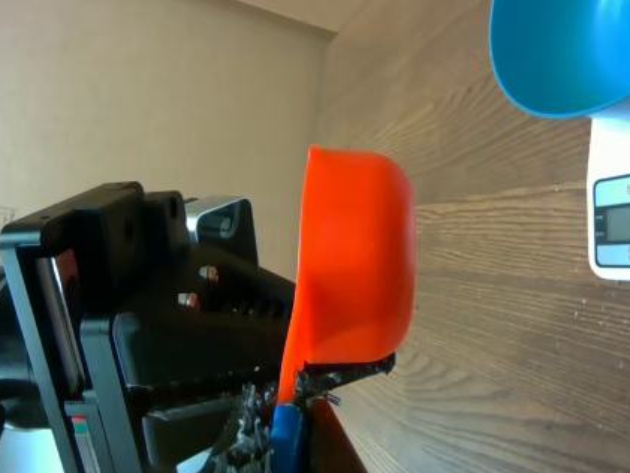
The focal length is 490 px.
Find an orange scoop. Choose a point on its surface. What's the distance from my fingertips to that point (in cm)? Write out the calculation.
Where the fingertips would meet: pixel (297, 422), depth ≈ 9.5 cm
Orange scoop: pixel (356, 228), depth ≈ 9.8 cm
Forward = object depth - fingertip depth = 9.8 - 9.5 = 0.3 cm
Right of the fingertips ≈ 1.2 cm
Down from the fingertips ≈ -3.8 cm
Total distance = √(forward² + right² + down²) = √(0.3² + 1.2² + (-3.8)²) = 4.0 cm
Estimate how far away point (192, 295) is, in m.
0.144
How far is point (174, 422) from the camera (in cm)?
13.5
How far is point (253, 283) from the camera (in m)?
0.171
